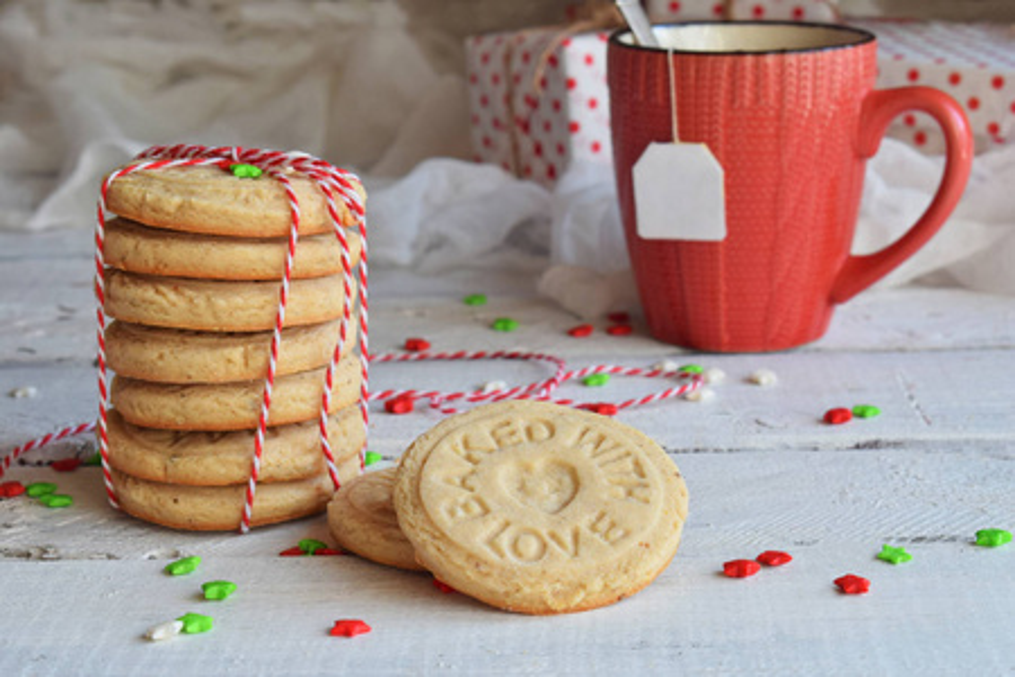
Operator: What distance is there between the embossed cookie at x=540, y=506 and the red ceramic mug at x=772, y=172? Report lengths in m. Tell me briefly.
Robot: Straight line: 0.181 metres.
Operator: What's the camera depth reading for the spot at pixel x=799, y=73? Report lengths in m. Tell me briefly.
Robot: Roughly 0.637 metres from the viewpoint.
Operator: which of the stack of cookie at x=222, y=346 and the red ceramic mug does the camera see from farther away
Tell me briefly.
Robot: The red ceramic mug is further away.
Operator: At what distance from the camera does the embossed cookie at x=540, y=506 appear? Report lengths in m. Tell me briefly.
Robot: The camera is 0.515 metres from the embossed cookie at x=540, y=506.
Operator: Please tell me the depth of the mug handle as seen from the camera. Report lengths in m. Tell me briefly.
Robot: The mug handle sits about 0.654 metres away.
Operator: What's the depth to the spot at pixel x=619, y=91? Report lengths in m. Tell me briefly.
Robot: Looks like 0.663 metres.
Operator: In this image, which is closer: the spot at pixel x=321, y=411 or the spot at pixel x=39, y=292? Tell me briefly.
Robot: The spot at pixel x=321, y=411 is nearer the lens.
